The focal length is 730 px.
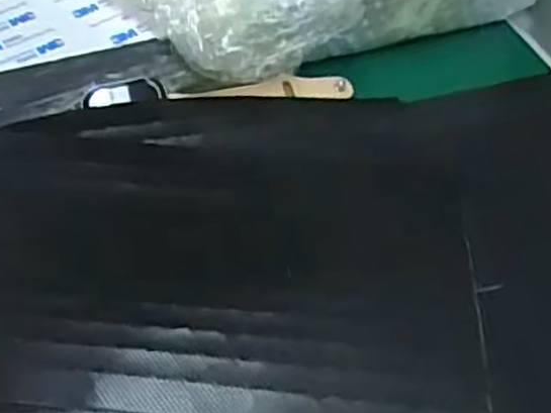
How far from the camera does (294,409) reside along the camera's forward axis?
0.241 m

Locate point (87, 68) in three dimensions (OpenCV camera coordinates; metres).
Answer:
(-0.087, -0.064, 0.328)

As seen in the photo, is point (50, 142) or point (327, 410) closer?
point (327, 410)

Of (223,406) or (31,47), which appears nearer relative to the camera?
(223,406)

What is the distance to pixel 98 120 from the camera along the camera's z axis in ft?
1.063

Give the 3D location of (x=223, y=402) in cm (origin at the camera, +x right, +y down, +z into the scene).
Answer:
(-1.7, 6.4, 24.0)

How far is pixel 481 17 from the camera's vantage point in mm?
395

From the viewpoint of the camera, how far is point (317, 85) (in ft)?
1.170

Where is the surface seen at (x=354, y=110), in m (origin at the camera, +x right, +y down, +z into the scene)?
(0.038, -0.047, 0.353)

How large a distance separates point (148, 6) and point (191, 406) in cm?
18.0

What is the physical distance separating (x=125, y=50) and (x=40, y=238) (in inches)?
3.72

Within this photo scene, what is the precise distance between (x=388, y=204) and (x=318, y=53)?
0.089 meters

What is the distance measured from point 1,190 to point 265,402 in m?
0.150

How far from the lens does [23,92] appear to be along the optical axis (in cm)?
32.4

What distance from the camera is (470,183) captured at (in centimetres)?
33.9

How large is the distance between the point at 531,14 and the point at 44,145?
271mm

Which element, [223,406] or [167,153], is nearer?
[223,406]

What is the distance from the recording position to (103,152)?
315mm

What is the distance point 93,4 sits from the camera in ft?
1.131

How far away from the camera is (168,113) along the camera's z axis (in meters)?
0.331
